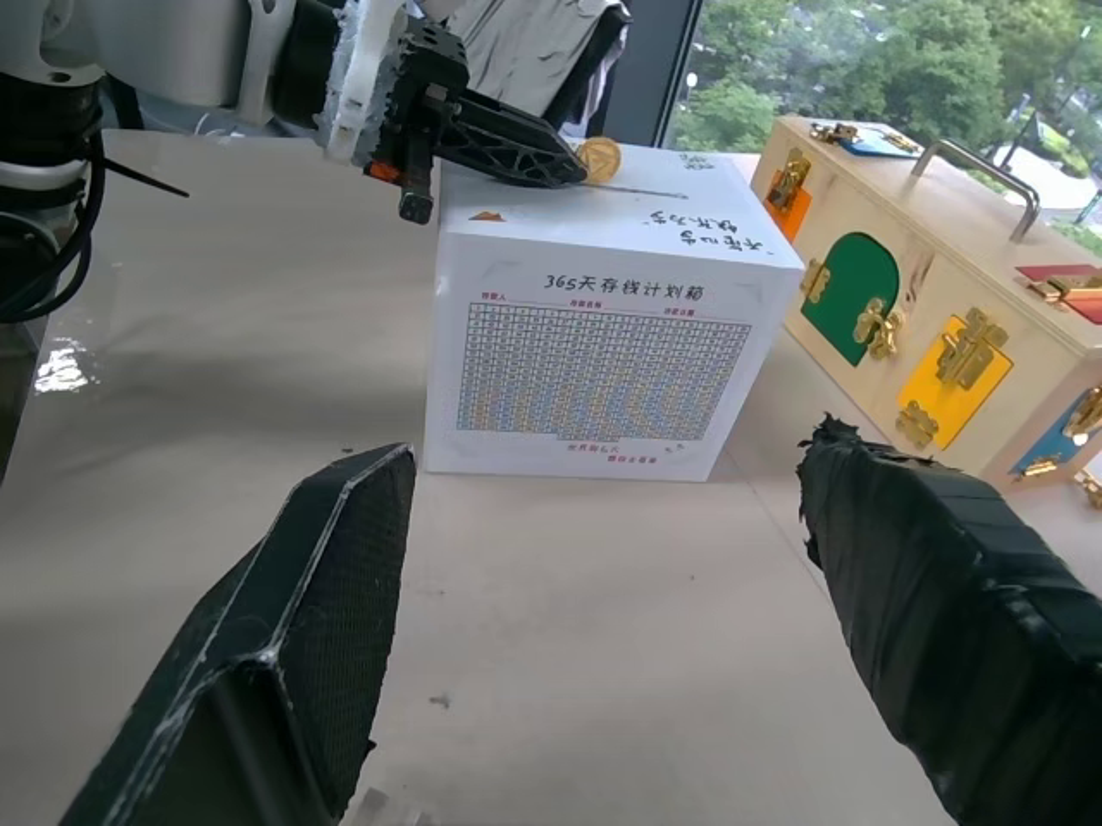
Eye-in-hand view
The box @ 596,360 has a width of 0.161 m.
The box @ 596,360 lies at roughly 0.321 m from the camera.
